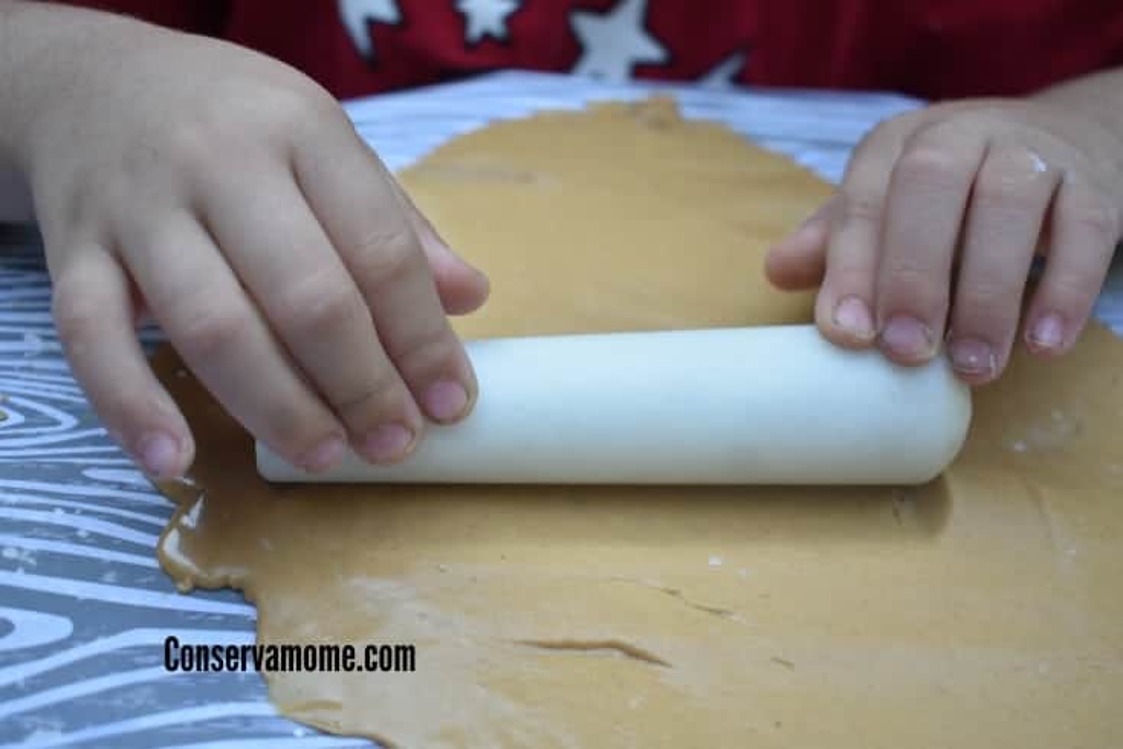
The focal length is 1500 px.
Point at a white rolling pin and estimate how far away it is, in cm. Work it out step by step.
Location: (685, 411)
Edge pixels: (257, 448), (966, 399)
Size in the image = √((966 - 257)² + (448 - 399)²) = 711 px
Actual size ≈ 15.0 cm
Distance from the camera = focal length × actual size / size in the image = 1500 × 15.0 / 711 = 31.6 cm
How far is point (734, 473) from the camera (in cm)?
32.2
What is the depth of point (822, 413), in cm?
31.4
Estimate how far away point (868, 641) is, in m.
0.304
